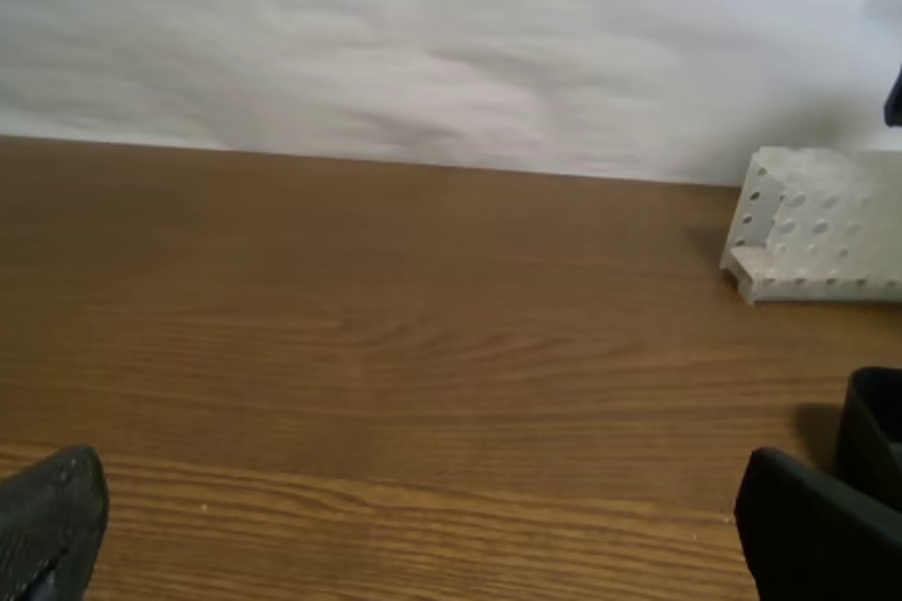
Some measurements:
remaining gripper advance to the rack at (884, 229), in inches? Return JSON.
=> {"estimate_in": 13.0}
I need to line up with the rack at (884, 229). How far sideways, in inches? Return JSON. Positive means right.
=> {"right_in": 11.2}
